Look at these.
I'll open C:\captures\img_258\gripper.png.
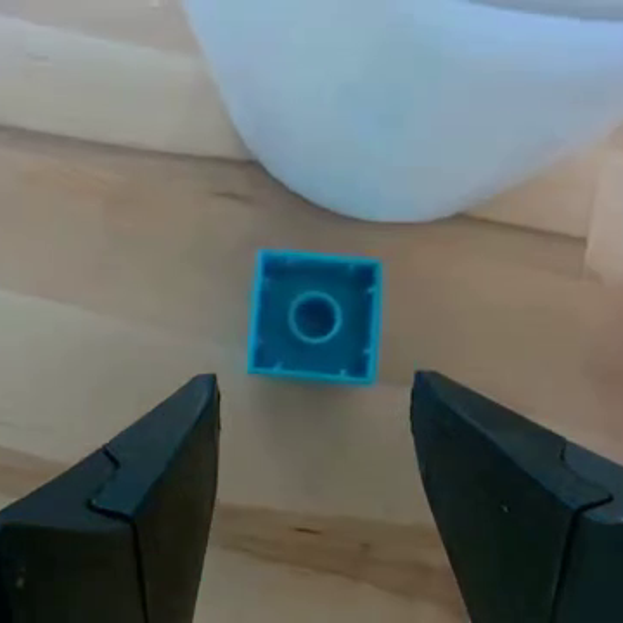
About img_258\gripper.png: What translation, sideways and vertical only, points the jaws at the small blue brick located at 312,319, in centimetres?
0.1 centimetres to the left; 0.2 centimetres up
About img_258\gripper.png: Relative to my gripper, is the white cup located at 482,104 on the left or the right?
Right
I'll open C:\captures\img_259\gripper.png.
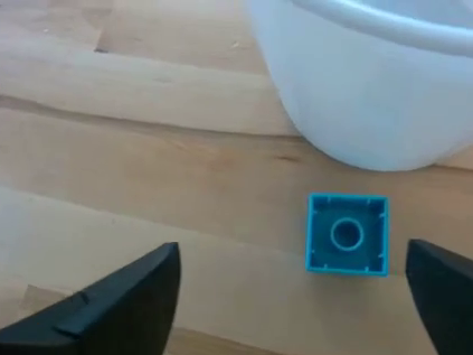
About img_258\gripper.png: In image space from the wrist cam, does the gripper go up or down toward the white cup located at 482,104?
Up
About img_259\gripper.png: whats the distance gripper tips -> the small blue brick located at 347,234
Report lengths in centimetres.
4.7 centimetres
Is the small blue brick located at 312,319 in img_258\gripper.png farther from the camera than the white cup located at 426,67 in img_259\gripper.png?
Yes
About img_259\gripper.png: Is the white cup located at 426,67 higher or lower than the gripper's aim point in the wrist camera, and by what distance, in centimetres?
5.5 centimetres up
